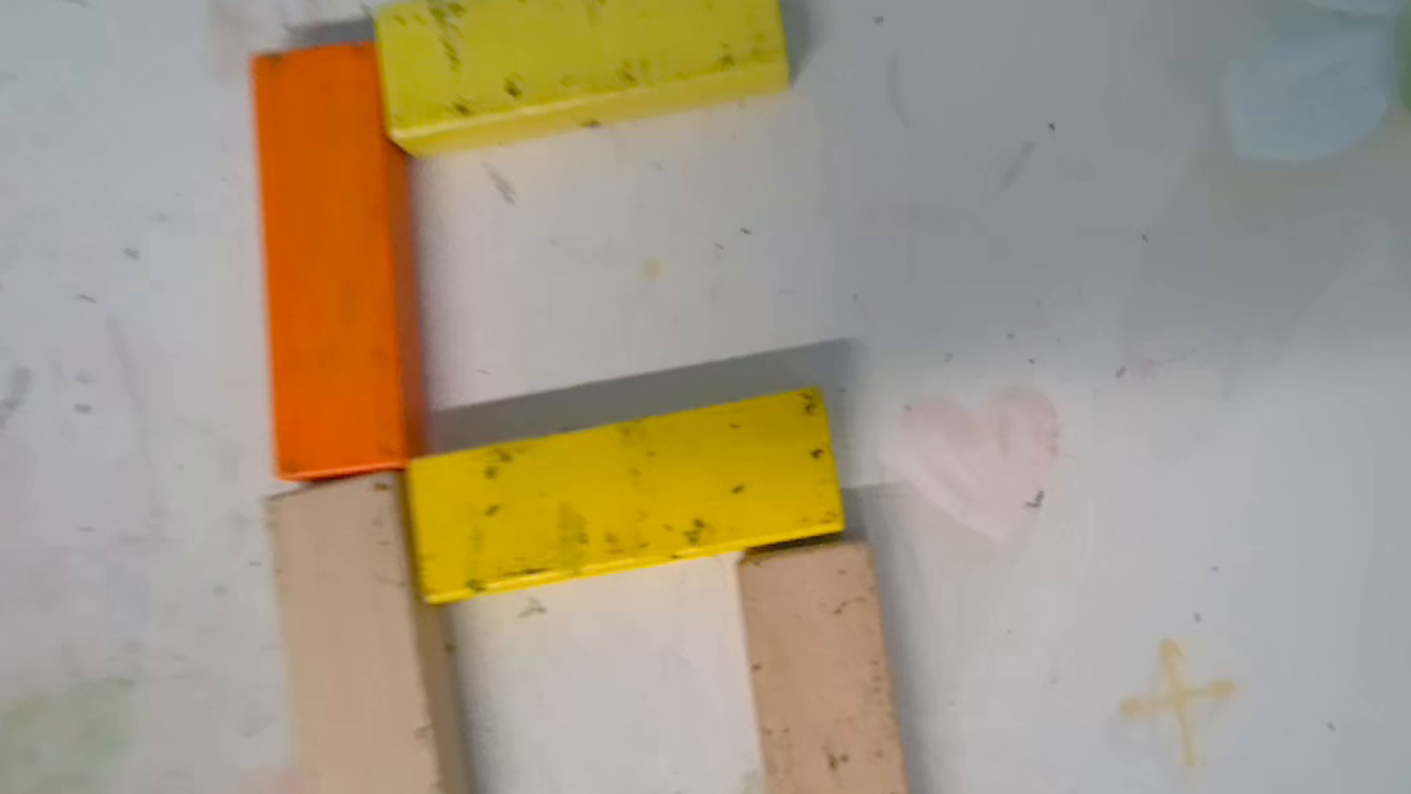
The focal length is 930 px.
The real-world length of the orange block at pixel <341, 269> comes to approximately 3 inches.
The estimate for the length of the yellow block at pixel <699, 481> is 4 inches.
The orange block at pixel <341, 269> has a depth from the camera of 8 inches.
